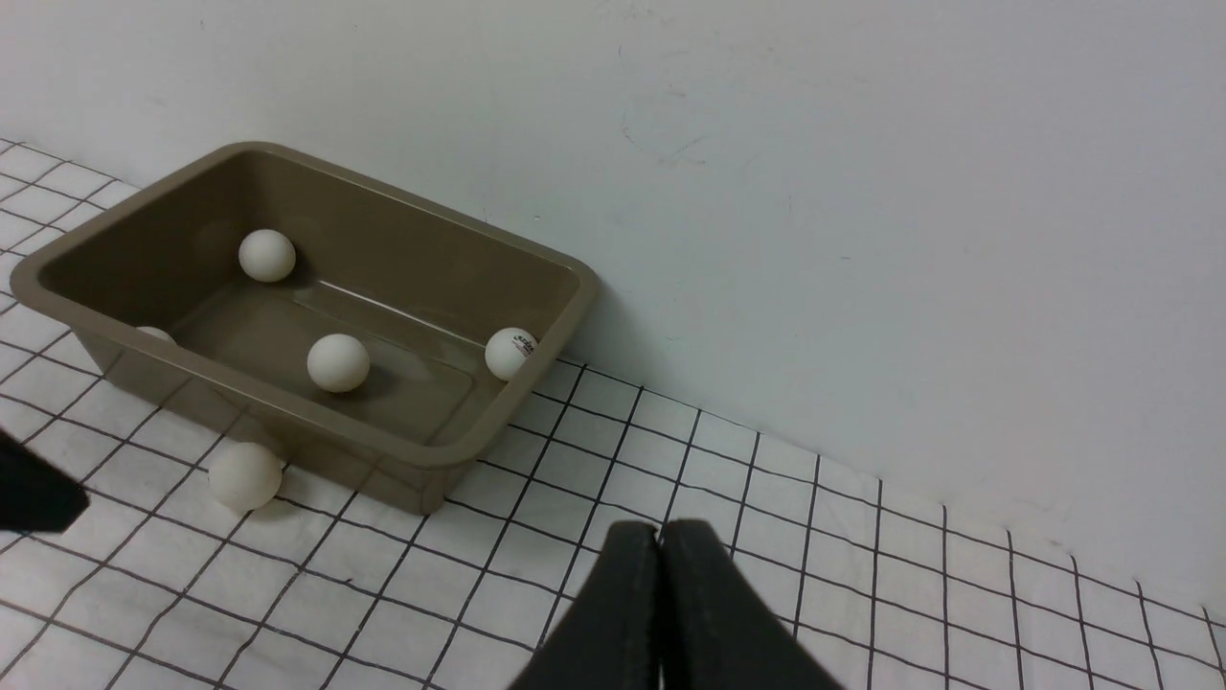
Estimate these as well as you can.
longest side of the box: 0.30 m
